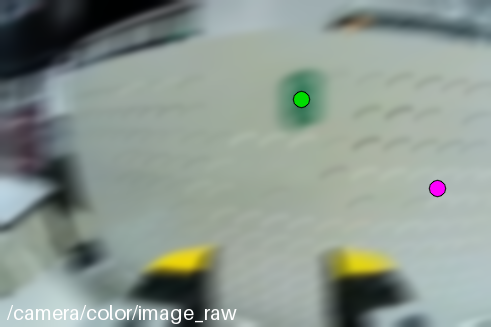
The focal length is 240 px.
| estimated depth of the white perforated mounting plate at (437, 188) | 6.7 inches |
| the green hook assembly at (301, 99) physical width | 1.0 inches |
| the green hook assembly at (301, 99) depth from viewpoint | 7.4 inches |
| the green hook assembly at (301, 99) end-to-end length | 1.8 inches |
